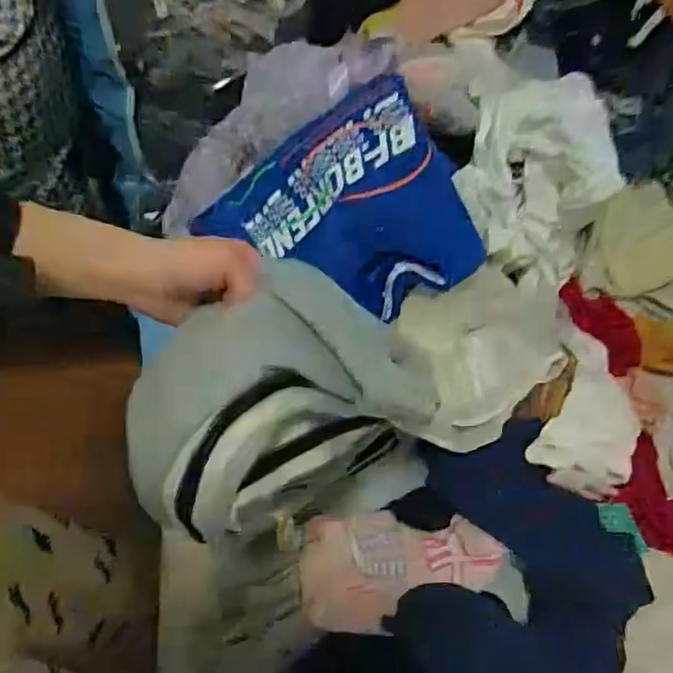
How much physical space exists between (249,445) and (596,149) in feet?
1.902

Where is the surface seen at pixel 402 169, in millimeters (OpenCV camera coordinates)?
(74, -181, 704)

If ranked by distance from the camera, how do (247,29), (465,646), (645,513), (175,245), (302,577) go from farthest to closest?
(247,29) → (645,513) → (302,577) → (465,646) → (175,245)

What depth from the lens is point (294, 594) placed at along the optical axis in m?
0.690

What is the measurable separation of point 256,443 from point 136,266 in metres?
0.149

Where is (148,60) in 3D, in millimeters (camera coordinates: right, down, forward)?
(-244, -351, 839)

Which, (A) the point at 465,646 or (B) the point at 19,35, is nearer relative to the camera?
(A) the point at 465,646

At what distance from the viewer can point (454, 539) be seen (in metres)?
0.706

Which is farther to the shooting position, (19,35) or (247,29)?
(247,29)

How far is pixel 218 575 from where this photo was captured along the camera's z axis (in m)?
0.706

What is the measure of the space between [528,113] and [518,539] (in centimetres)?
50.4

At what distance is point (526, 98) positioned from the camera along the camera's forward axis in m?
0.755

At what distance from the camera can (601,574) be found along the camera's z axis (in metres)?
0.683

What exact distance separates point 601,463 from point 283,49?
0.658 m

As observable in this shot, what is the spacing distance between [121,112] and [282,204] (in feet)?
1.097

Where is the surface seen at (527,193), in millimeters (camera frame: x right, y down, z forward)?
(244, -176, 797)

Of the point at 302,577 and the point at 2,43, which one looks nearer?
the point at 302,577

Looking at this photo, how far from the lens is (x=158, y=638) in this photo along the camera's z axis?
0.676 metres

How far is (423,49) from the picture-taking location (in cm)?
82.6

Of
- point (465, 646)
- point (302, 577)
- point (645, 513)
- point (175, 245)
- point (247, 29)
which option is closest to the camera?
point (175, 245)

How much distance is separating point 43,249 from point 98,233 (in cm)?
3.6

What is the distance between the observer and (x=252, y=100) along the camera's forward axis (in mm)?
823

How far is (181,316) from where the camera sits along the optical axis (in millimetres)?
459
